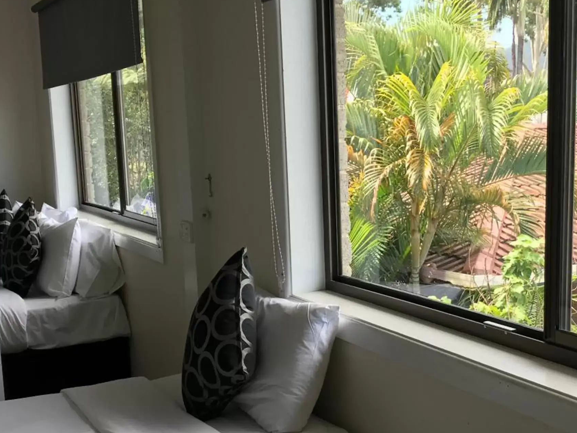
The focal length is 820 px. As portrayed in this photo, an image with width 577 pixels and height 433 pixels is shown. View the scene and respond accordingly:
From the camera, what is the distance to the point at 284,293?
275cm

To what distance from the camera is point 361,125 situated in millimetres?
2568

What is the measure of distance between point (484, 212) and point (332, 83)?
83cm

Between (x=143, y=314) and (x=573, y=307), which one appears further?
(x=143, y=314)

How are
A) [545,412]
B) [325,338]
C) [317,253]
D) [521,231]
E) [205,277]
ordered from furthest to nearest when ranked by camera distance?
1. [205,277]
2. [317,253]
3. [325,338]
4. [521,231]
5. [545,412]

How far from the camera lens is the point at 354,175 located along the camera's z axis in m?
2.65

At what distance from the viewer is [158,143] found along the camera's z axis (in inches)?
143

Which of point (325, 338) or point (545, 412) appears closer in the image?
point (545, 412)

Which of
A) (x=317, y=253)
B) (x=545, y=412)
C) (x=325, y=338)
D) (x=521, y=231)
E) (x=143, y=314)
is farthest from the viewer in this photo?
(x=143, y=314)

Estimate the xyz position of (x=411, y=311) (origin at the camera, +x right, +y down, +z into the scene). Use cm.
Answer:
(35, 27, 232)

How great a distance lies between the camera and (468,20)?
2072 mm

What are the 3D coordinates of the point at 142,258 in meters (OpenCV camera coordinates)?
(-0.69, 0.20, 3.95)

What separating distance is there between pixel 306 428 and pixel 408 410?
0.36 meters

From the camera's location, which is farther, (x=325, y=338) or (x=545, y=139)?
(x=325, y=338)

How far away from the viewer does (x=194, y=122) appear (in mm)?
3241

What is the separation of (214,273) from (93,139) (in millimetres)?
2210

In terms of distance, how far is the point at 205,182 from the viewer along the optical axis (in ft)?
10.7

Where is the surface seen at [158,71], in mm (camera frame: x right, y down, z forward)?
(-551, -616, 3623)

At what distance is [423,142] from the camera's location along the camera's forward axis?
2.26 meters

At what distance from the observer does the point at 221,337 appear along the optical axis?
7.71ft

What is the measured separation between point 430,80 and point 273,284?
960 millimetres

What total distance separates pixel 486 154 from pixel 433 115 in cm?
23

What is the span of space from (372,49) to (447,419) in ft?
3.73
